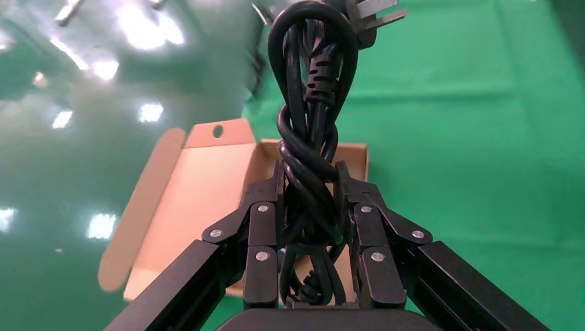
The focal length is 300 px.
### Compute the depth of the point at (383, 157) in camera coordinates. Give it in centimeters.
48

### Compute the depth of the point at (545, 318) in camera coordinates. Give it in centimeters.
35

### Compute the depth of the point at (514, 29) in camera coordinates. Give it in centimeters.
56

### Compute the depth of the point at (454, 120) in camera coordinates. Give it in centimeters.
49

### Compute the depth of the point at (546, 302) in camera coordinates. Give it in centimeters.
36

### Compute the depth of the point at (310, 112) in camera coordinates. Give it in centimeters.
15

